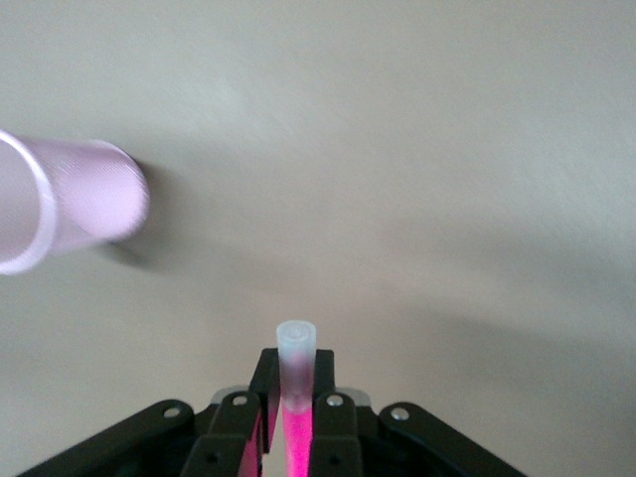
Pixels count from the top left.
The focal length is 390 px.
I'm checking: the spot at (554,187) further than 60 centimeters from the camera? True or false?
false
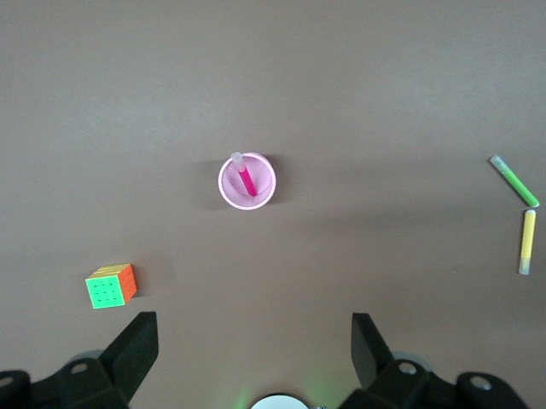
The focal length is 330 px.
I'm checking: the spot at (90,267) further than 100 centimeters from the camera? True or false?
false
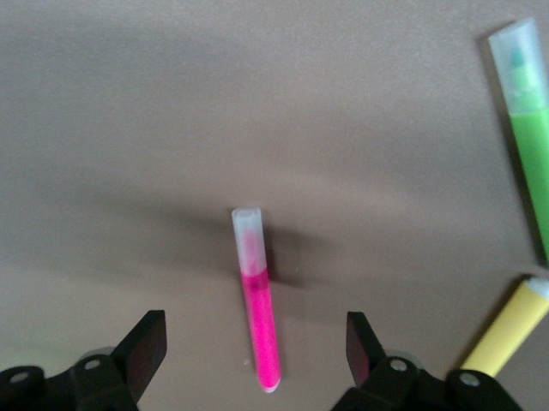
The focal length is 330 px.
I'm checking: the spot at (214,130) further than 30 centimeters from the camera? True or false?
false
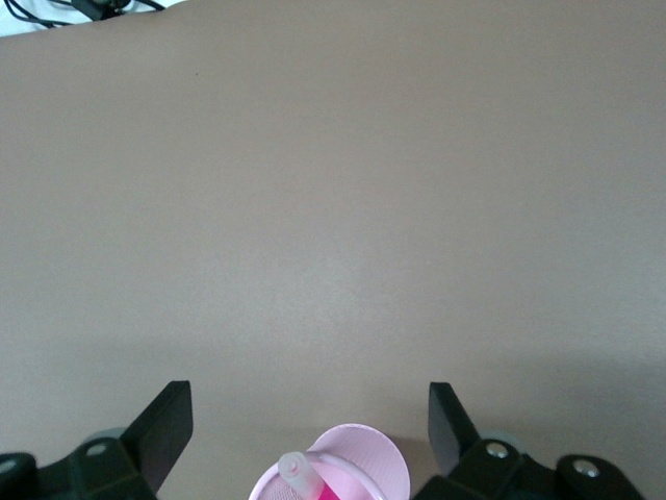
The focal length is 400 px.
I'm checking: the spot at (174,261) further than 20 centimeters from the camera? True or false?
true
